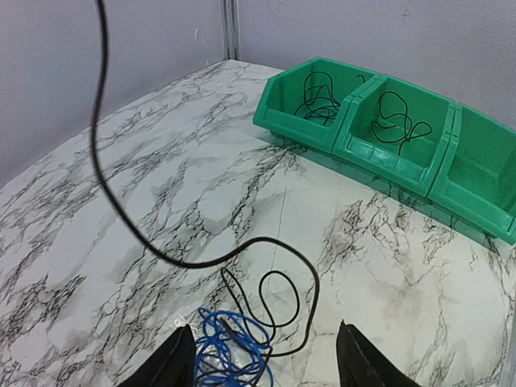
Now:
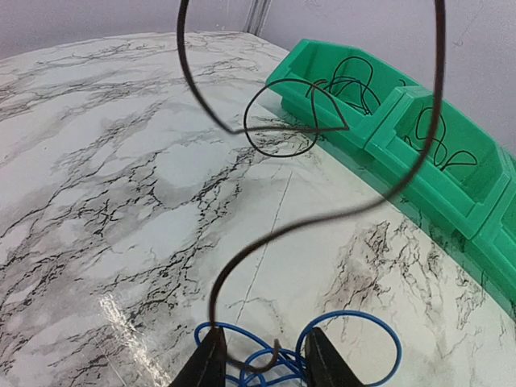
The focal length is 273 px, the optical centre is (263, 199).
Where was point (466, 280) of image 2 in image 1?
[433, 226]
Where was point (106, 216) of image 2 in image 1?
[181, 250]
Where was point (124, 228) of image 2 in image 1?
[194, 254]
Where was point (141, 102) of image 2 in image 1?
[172, 166]
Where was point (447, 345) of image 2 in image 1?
[415, 276]
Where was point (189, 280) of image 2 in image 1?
[238, 271]
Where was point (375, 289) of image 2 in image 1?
[352, 249]
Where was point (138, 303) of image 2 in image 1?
[214, 290]
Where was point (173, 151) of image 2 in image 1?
[207, 196]
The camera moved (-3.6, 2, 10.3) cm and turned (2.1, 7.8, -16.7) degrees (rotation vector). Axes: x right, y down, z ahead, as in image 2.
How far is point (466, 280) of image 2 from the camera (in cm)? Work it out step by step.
Match in image 1: (433, 226)
Lens distortion: too large to triangulate
Estimated depth ~ 17.8 cm
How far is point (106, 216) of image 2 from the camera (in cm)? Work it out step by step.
Match in image 1: (181, 250)
Lens distortion: too large to triangulate
Estimated depth ~ 13.6 cm
